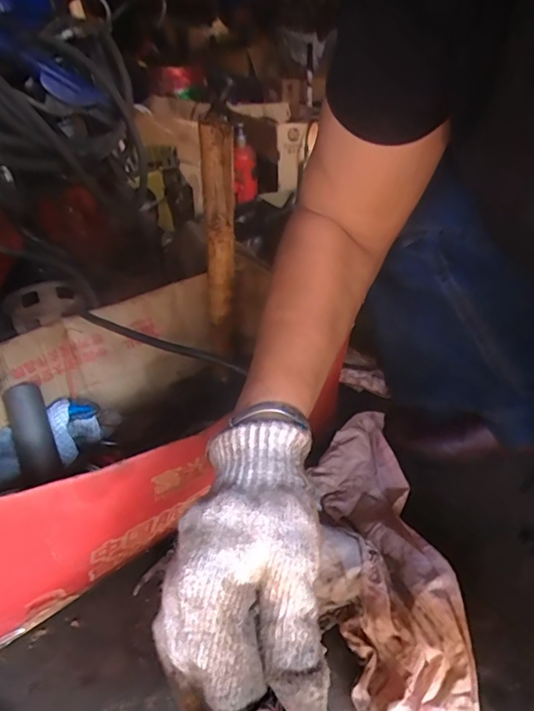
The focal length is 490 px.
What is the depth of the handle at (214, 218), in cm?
52.0
